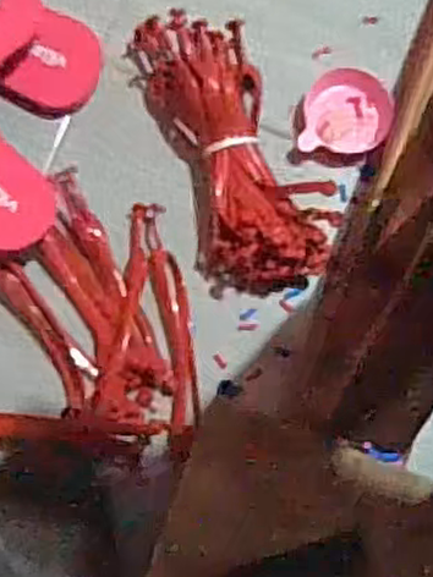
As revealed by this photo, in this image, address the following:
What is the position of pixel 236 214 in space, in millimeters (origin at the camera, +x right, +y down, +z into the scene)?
(16, -54, 632)

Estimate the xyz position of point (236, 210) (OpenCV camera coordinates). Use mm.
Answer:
(16, -57, 632)

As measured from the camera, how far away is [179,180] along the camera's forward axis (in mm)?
680

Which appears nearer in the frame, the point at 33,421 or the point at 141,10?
the point at 33,421

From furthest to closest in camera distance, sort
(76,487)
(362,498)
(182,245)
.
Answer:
(182,245), (76,487), (362,498)

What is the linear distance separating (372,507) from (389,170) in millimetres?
253

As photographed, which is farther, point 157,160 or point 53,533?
point 157,160

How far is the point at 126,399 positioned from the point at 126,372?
0.02 metres

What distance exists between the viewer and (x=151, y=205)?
0.66 meters

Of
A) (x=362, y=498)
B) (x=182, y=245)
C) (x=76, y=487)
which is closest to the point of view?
(x=362, y=498)

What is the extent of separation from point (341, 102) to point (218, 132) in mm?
121

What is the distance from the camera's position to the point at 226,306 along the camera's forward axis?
667 mm

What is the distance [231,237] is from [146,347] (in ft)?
0.36

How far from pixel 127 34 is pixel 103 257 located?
0.608 ft

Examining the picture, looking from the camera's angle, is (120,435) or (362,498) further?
(120,435)

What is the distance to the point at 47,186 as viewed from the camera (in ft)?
2.15

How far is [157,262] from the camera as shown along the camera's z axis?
66.0 centimetres

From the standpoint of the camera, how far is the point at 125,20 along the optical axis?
70.2 cm

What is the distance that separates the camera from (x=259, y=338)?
65.6cm

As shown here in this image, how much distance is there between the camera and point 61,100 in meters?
0.68

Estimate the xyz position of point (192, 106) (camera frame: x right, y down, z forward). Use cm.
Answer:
(-1.7, -13.6, 65.3)

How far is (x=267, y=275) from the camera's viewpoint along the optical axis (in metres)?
0.64

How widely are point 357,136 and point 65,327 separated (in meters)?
0.29
